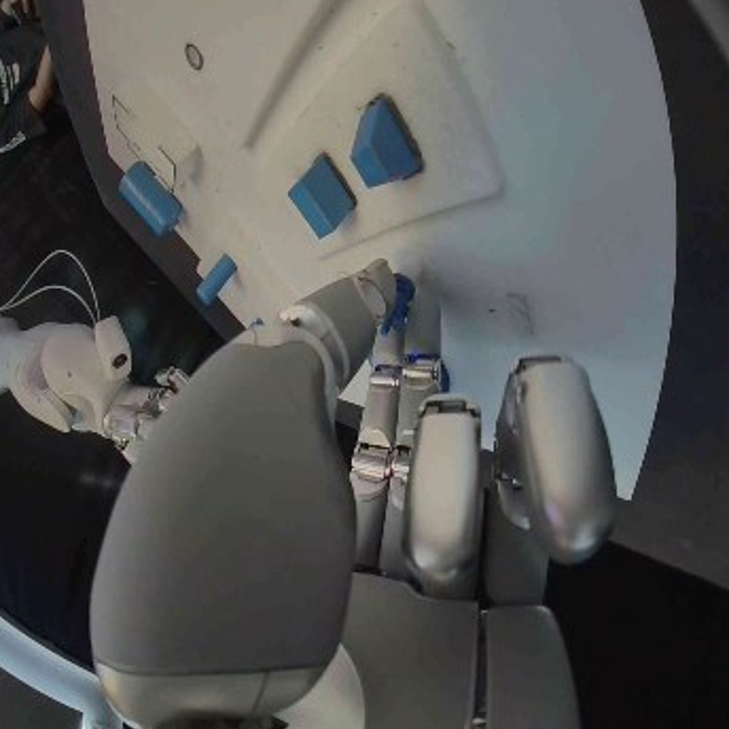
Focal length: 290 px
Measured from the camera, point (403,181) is 3.8 in away.
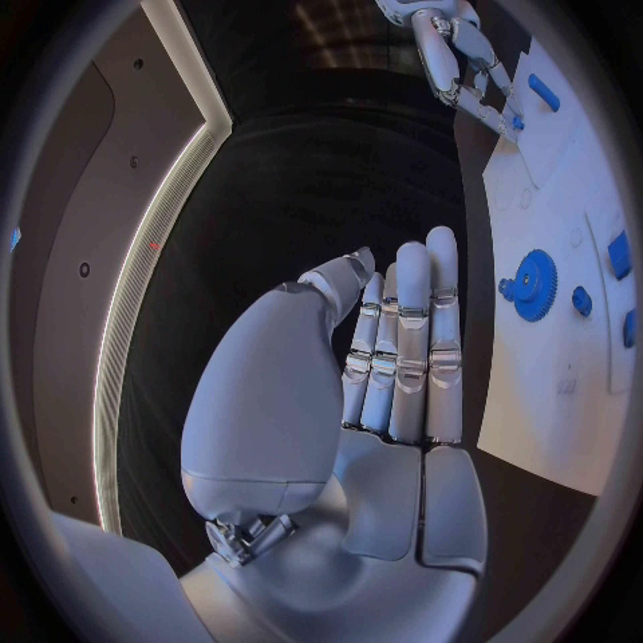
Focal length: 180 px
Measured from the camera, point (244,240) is 28.9 in away.
